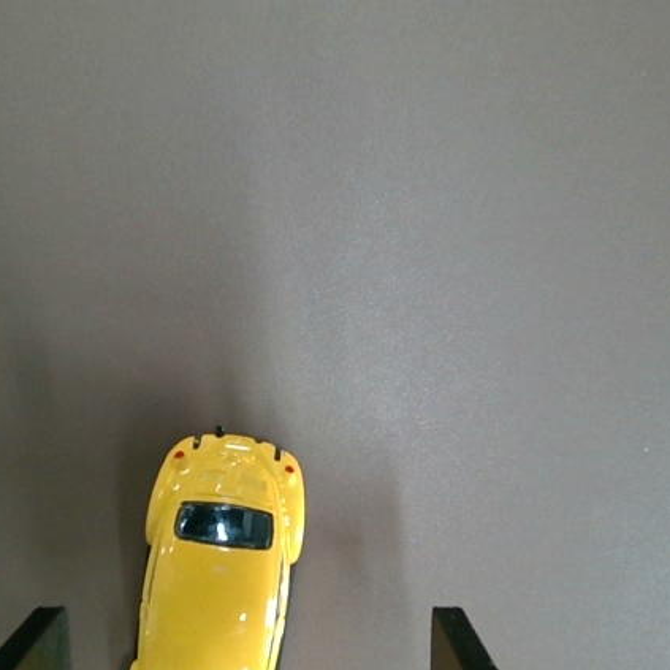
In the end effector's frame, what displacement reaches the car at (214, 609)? left: 0.010 m / up: 0.004 m / back: 0.003 m
